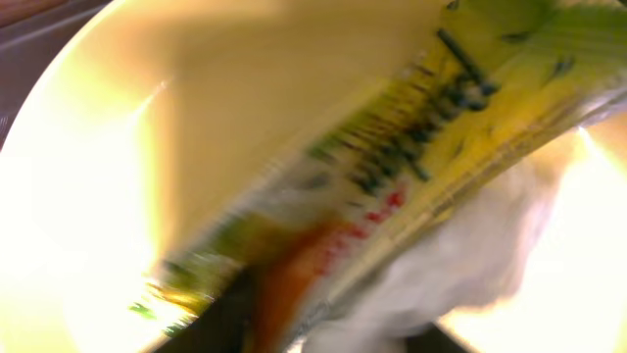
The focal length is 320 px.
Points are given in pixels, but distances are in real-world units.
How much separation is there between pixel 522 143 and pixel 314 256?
0.052 meters

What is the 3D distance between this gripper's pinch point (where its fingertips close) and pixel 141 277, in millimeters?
51

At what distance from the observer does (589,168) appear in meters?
0.085

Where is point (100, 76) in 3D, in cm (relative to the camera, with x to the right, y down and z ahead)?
(-4.8, -2.3, 7.2)

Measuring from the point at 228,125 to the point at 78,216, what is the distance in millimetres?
50

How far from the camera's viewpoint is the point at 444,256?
0.074 m

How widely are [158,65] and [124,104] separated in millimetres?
13

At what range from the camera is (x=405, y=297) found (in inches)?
2.73

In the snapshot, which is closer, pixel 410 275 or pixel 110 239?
pixel 410 275

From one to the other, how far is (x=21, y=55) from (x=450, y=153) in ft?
0.385

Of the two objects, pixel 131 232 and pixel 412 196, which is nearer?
pixel 412 196

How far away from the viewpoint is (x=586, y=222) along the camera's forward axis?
0.292 ft

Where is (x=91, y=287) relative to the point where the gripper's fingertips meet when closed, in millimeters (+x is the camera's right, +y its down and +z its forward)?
(-67, 0, 2)

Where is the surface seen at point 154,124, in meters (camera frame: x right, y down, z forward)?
(-0.041, -0.013, 0.083)

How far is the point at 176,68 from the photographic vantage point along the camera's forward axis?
3.08 inches

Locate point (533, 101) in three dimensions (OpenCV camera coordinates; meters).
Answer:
(0.048, -0.016, 0.067)

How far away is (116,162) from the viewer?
0.277ft

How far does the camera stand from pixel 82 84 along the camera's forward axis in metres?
0.072

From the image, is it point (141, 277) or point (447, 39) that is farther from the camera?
point (141, 277)

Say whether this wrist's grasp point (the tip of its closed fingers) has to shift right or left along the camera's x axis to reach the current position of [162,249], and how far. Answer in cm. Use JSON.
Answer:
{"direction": "left", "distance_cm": 4.4}

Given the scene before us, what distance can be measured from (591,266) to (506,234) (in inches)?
1.36

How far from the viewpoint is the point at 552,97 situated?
6.7 centimetres

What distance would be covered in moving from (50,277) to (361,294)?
8.6 centimetres

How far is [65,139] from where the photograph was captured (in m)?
0.077
